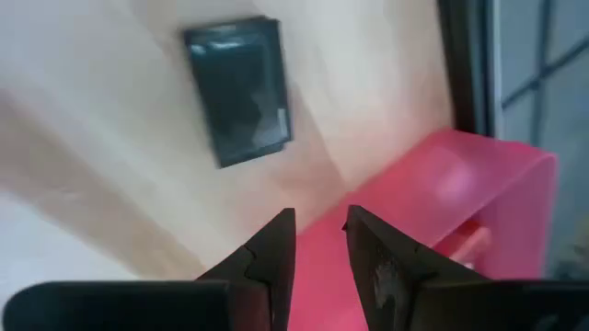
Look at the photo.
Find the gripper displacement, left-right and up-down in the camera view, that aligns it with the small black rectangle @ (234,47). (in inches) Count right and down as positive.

-1.4, -2.4

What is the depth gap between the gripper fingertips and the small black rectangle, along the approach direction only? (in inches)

1.4

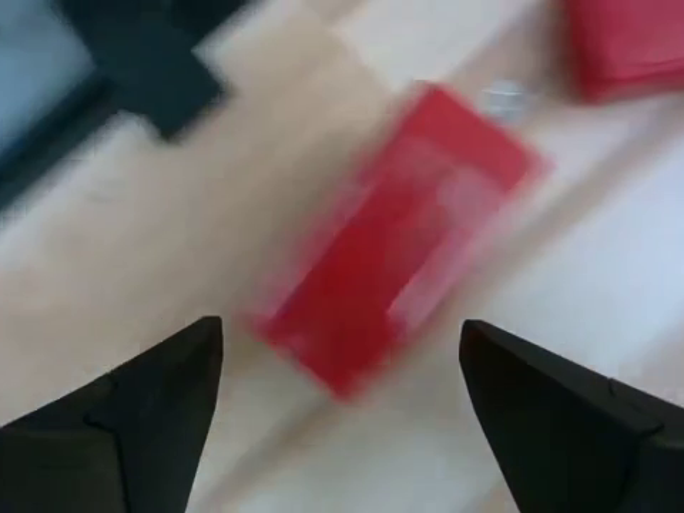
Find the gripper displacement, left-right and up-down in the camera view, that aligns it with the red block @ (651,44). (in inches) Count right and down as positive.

+2.9, -2.6

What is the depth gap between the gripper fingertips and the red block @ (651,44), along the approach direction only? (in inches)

1.0

